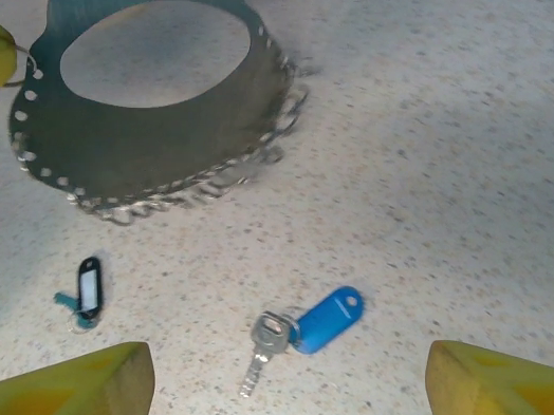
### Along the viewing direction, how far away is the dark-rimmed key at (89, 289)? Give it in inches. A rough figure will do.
12

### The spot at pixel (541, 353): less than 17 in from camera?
yep

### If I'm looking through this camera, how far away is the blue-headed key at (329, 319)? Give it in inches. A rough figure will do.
9

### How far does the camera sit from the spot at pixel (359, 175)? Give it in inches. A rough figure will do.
10

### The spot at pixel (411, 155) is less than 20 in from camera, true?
yep

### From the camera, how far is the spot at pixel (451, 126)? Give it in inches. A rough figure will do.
9

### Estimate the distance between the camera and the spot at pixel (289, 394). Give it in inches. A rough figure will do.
9

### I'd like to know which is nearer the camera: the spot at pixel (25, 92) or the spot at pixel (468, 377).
spot at pixel (468, 377)

